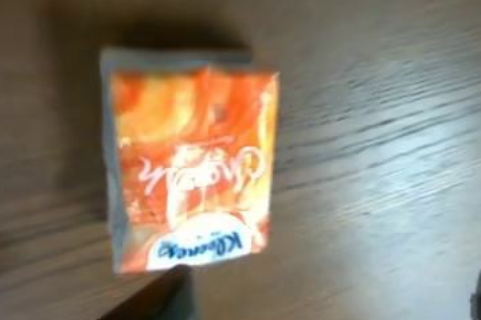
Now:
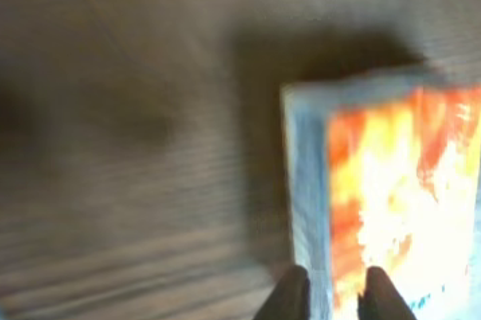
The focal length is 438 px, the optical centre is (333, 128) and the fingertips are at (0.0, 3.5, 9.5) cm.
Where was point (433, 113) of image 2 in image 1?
[219, 88]
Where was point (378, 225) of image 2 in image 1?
[160, 169]
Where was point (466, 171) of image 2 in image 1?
[258, 141]
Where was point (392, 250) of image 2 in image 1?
[178, 194]
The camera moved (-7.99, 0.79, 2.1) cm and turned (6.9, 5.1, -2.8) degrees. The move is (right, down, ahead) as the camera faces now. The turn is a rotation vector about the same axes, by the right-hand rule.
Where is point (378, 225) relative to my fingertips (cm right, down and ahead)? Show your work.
Same point in image 1: (160, 169)
Lens distortion: small
With the camera's turn undone = (160, 169) rotated by (-6.9, -5.1, 2.8) degrees = (106, 216)
Parallax in x = 106 − 378 = -272 px
Pixels from centre = 106 − 333 = -227 px
Depth = (focal length × move right − pixels from centre × move ahead) ÷ parallax = (438 × (-7.99) − (-227) × 2.1) ÷ (-272) = (-3499.62 − (-476.7)) ÷ (-272) = -3022.92 ÷ (-272) = 11.1 cm
Right of the camera = (x − centre x) × depth ÷ focal length = (378 − 333) × 11.1 ÷ 438 = 1.1 cm
Down from the camera = (y − centre y) × depth ÷ focal length = (225 − 128) × 11.1 ÷ 438 = 2.5 cm
From the fingertips = (right, down, depth) − fingertips = (1.1, 2.5, 11.1) − (0.0, 3.5, 9.5) = (1.1, -1.0, 1.6) cm
Between the fingers? no
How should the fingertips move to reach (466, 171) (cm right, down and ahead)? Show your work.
Same point in image 1: (258, 141)
Lens distortion: small
With the camera's turn undone = (258, 141) rotated by (-6.9, -5.1, 2.8) degrees = (214, 190)
Parallax in x = 214 − 466 = -252 px
Pixels from centre = 214 − 333 = -119 px
Depth = (focal length × move right − pixels from centre × move ahead) ÷ parallax = (438 × (-7.99) − (-119) × 2.1) ÷ (-252) = (-3499.62 − (-249.9)) ÷ (-252) = -3249.72 ÷ (-252) = 12.9 cm
Right of the camera = (x − centre x) × depth ÷ focal length = (466 − 333) × 12.9 ÷ 438 = 3.9 cm
Down from the camera = (y − centre y) × depth ÷ focal length = (171 − 128) × 12.9 ÷ 438 = 1.3 cm
From the fingertips = (right, down, depth) − fingertips = (3.9, 1.3, 12.9) − (0.0, 3.5, 9.5) = (3.9, -2.2, 3.4) cm
Between the fingers? no
